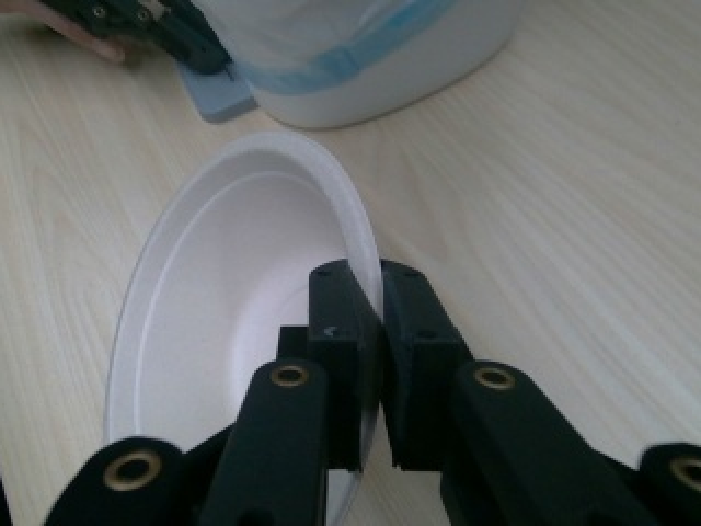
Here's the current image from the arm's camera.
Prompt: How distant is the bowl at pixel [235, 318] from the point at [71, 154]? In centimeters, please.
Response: 17.7 centimeters.

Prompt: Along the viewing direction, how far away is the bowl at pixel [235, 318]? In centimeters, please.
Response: 19.8 centimeters.

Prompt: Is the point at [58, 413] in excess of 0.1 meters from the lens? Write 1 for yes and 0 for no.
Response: 1

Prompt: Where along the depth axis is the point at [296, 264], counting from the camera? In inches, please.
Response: 7.3 inches.

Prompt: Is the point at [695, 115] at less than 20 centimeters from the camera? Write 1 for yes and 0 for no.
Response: 0

